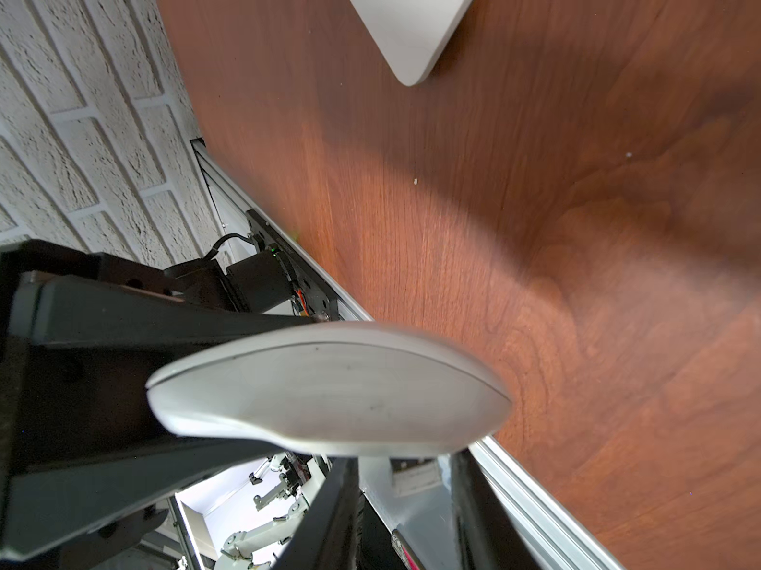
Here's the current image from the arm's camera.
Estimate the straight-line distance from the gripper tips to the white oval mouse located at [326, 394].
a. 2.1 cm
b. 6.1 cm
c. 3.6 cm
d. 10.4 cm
c
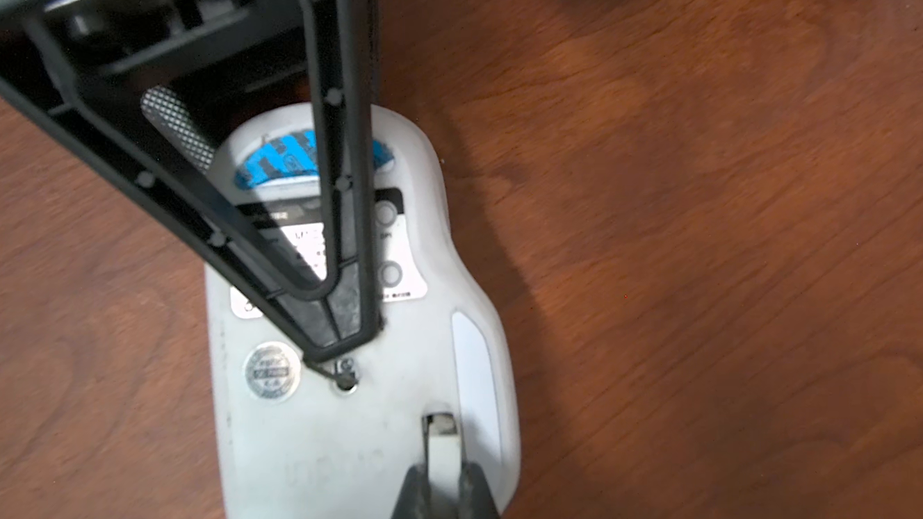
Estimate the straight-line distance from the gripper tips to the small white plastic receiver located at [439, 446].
1.1 cm
